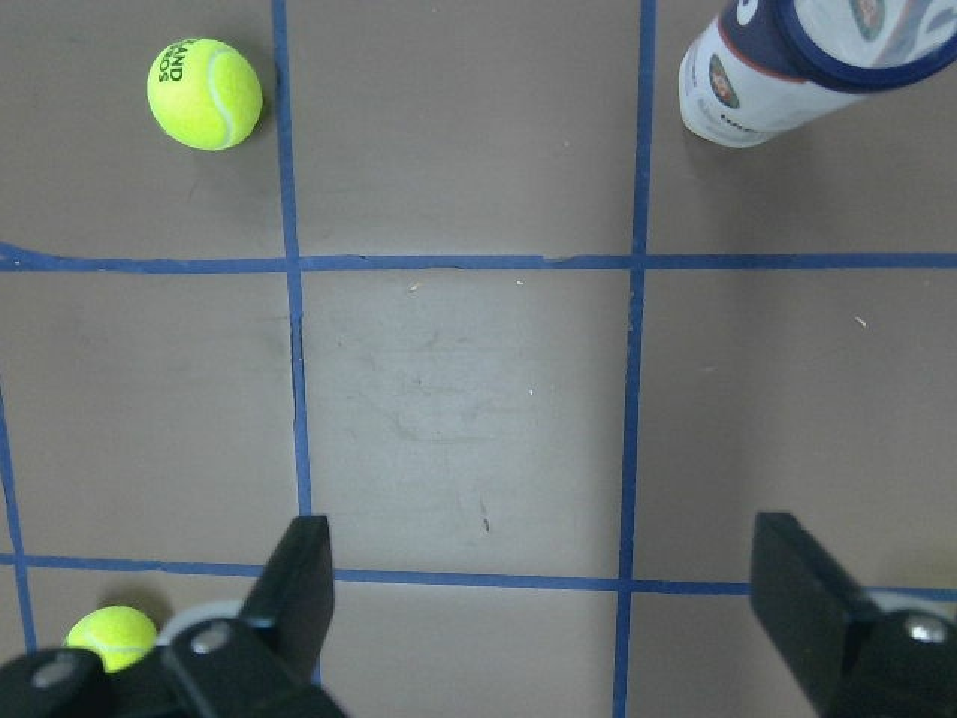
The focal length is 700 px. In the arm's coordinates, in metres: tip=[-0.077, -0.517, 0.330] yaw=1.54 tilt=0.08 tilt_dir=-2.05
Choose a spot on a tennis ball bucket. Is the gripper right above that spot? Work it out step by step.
Tennis ball bucket: at (772, 66)
Spot straight below the gripper: (552, 330)
Error right in the picture ≈ 0.085 m
Error up in the picture ≈ 0.128 m
Picture right, in the arm's axes = (cos(yaw), sin(yaw)) = (cos(1.54), sin(1.54)) = (0.031, 1.000)
Picture up, in the arm's axes = (-sin(yaw), cos(yaw)) = (-1.000, 0.031)
Move = error right × picture right + error up × picture up = 0.085 × (0.031, 1.000) + 0.128 × (-1.000, 0.031) = (-0.125, 0.089) m
New position = tip + move = (-0.077, -0.517) + (-0.125, 0.089) = (-0.202, -0.428) m
Distance to move = √((-0.125)² + 0.089²) = 0.153 m
Lined up (within 0.02 m)? 0.153 ≥ 0.02, so no
